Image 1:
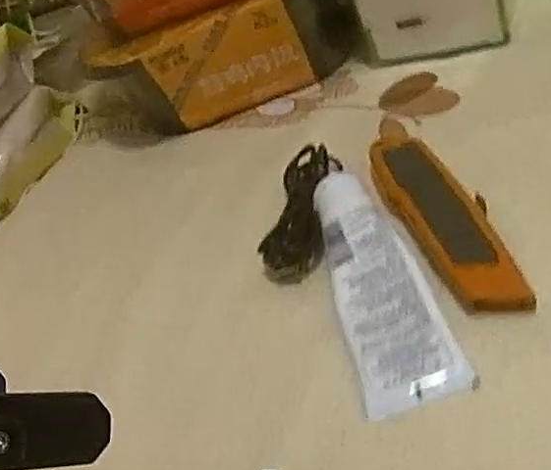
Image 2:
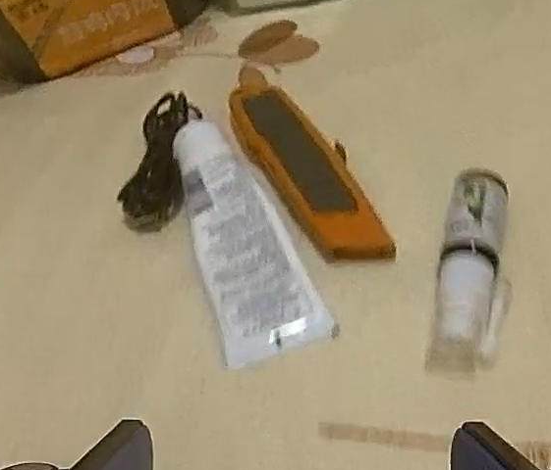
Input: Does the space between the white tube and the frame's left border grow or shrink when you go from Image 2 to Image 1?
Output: grow
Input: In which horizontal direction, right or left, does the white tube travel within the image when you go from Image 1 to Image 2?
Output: left
